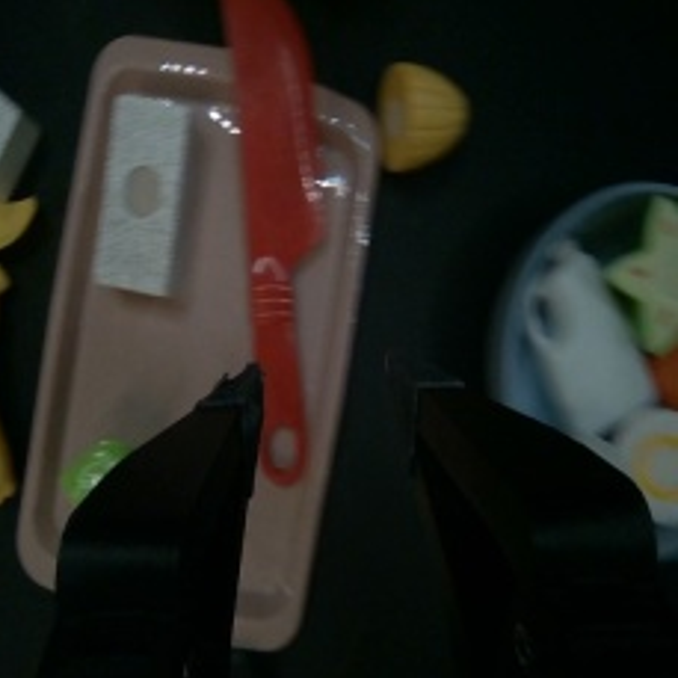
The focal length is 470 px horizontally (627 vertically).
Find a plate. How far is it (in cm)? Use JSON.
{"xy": [116, 362], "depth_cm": 23.9}
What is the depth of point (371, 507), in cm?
23.7
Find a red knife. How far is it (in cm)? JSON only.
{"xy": [267, 48], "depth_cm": 22.1}
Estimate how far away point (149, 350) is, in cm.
23.9
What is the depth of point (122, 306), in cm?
23.8
